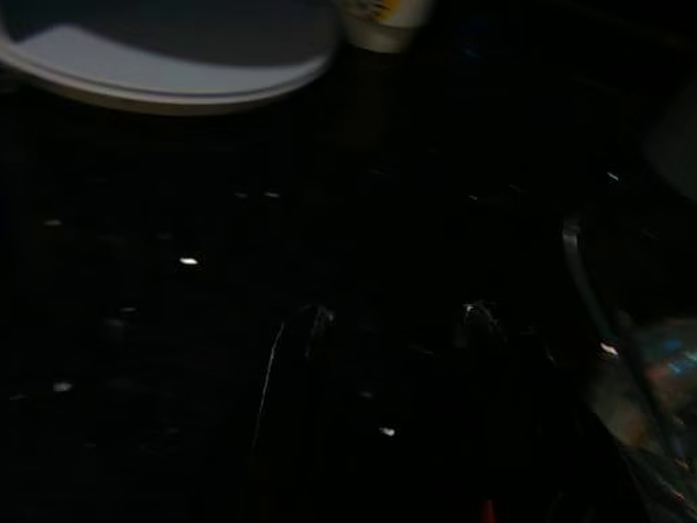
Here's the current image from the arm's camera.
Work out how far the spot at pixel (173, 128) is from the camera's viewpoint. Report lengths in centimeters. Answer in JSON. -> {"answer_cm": 29.5}
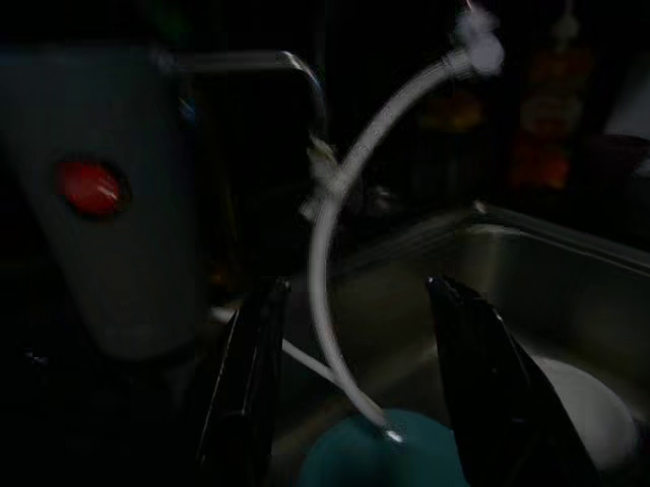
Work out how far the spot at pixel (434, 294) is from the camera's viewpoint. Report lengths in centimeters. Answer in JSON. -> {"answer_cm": 10.0}
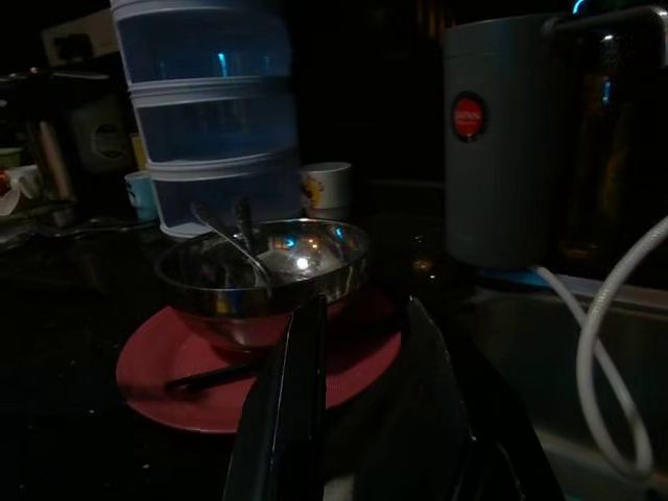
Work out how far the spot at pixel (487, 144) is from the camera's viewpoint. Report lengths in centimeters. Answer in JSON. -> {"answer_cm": 39.5}
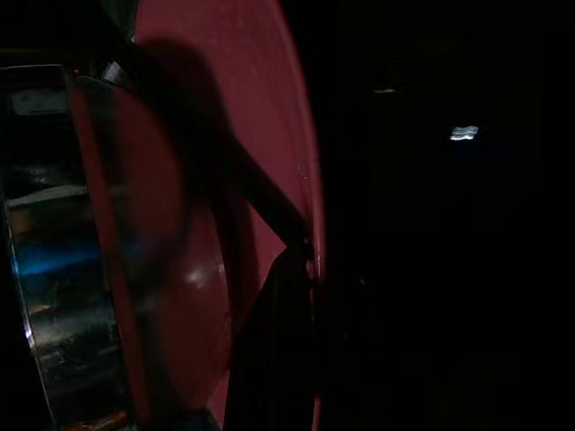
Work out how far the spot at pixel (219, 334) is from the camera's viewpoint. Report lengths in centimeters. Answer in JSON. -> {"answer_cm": 14.4}
